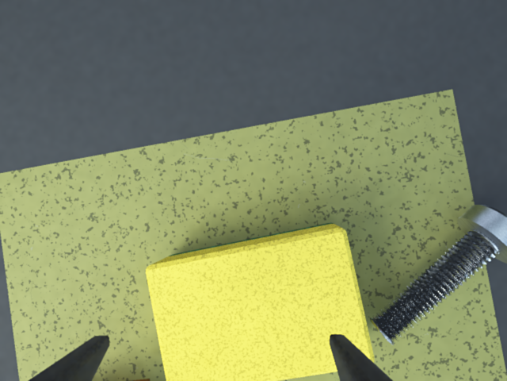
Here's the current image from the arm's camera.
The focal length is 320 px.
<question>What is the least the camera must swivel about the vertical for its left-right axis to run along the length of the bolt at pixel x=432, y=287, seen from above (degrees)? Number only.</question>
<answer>43</answer>
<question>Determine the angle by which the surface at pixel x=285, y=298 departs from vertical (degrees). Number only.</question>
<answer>90</answer>
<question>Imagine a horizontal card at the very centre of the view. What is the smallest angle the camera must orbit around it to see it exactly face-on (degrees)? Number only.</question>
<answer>6</answer>
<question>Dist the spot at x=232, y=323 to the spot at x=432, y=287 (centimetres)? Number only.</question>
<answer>10</answer>
